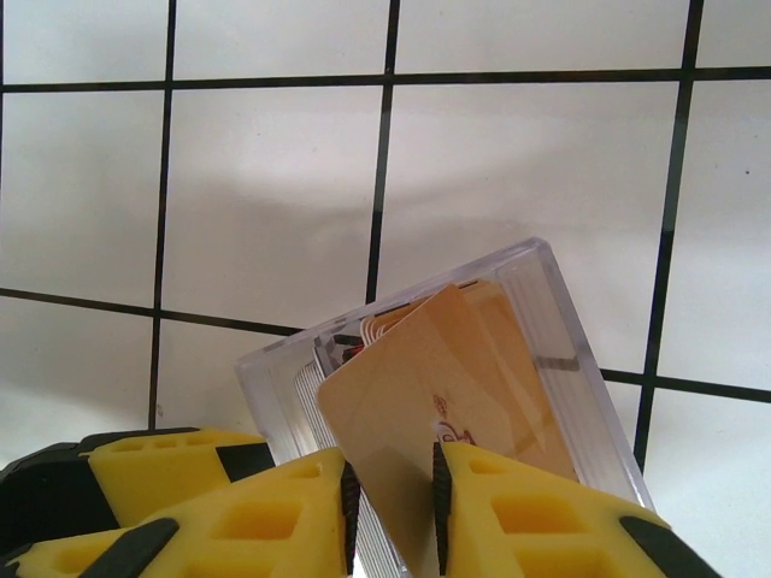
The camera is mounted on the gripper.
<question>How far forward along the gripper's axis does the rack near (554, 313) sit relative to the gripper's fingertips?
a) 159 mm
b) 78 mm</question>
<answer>b)</answer>
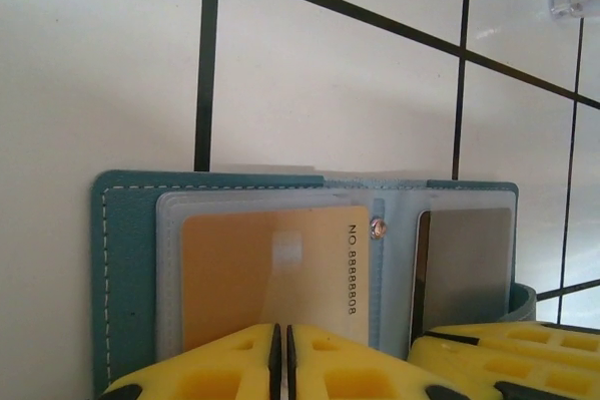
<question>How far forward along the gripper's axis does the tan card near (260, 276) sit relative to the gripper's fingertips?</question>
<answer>8 mm</answer>
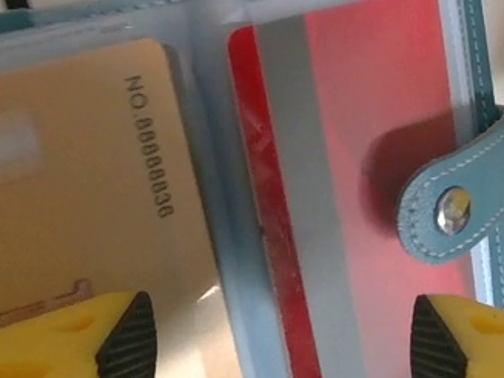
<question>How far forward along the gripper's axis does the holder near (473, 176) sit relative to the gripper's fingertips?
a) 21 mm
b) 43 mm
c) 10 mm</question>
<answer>b)</answer>
